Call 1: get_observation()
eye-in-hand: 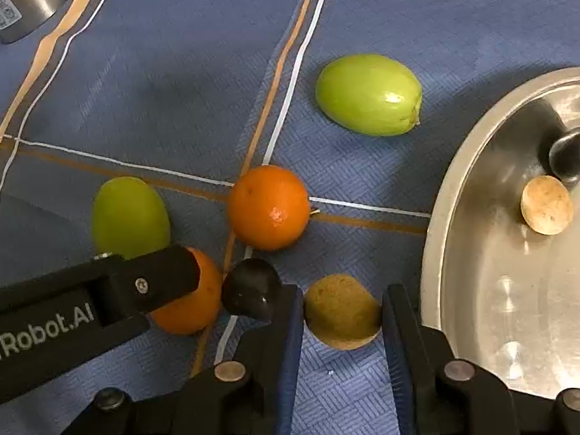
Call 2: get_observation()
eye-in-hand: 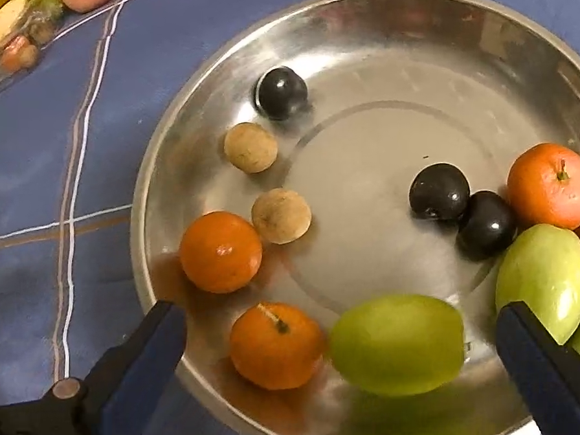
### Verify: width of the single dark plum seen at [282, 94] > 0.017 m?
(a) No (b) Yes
b

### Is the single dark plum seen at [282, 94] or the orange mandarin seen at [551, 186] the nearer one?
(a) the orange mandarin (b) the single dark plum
a

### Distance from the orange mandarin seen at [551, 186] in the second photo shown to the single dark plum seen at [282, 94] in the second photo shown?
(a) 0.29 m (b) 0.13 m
b

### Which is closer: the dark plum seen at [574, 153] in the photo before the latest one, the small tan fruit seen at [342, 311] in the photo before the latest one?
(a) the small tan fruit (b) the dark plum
a

